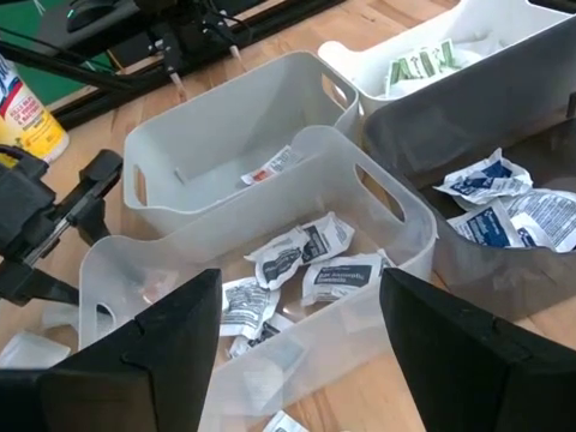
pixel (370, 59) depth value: 38.0 cm
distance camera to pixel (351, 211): 30.6 cm
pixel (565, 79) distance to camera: 29.5 cm
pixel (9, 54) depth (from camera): 56.0 cm
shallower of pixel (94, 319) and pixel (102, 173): pixel (94, 319)
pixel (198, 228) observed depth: 28.7 cm
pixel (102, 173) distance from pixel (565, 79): 36.7 cm
